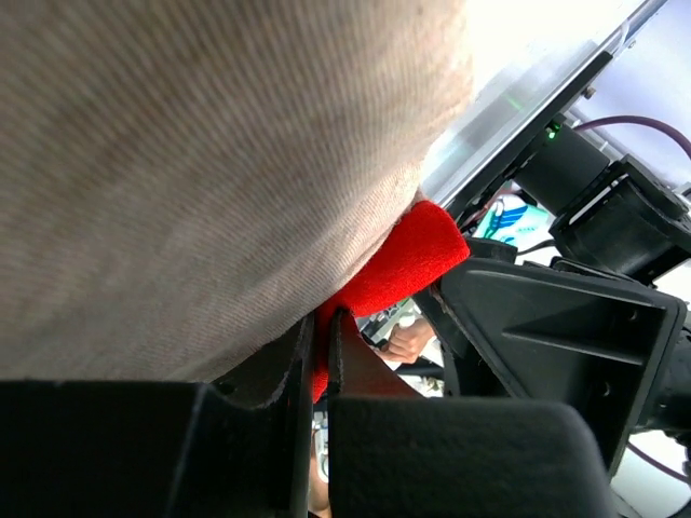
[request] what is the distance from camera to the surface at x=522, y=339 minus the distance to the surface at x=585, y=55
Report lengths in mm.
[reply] -170
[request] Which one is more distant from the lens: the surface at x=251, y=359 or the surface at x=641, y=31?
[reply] surface at x=641, y=31
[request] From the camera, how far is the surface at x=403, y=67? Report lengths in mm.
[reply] 74
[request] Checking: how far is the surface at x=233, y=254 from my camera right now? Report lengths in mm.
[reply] 83
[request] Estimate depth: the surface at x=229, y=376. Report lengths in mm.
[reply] 83
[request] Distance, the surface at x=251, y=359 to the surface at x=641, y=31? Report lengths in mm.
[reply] 649
